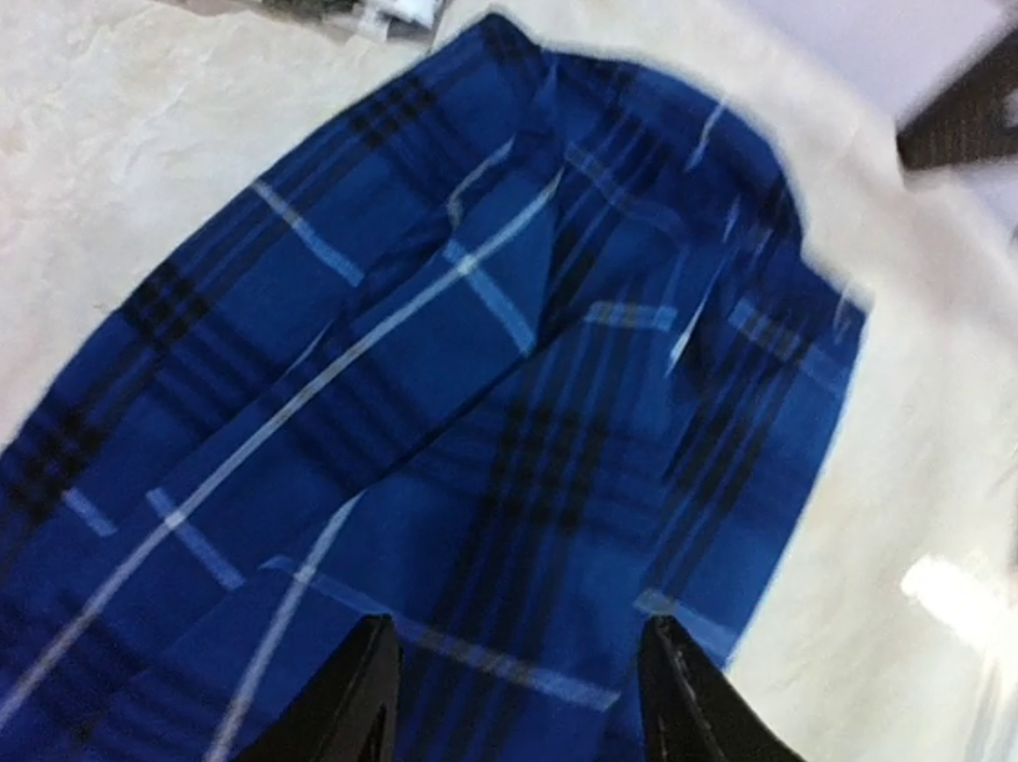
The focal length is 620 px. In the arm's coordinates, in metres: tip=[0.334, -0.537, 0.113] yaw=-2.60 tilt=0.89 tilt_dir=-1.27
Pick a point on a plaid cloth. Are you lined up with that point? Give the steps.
Plaid cloth: at (490, 378)
Spot straight below the gripper: (441, 623)
Offset right in the image ≈ 0.017 m
Offset up in the image ≈ 0.080 m
Image right, in the arm's axes = (cos(yaw), sin(yaw)) = (cos(-2.60), sin(-2.60)) = (-0.857, -0.516)
Image up, in the arm's axes = (-sin(yaw), cos(yaw)) = (0.516, -0.857)
Move = offset right · image right + offset up · image up = 0.017 · (-0.857, -0.516) + 0.080 · (0.516, -0.857) = (0.027, -0.077) m
Goal = tip + move = (0.334, -0.537) + (0.027, -0.077) = (0.361, -0.614) m
Distance to move = √(0.027² + (-0.077)²) = 0.082 m
Lined up (within 0.02 m)? 0.082 ≥ 0.02, so no
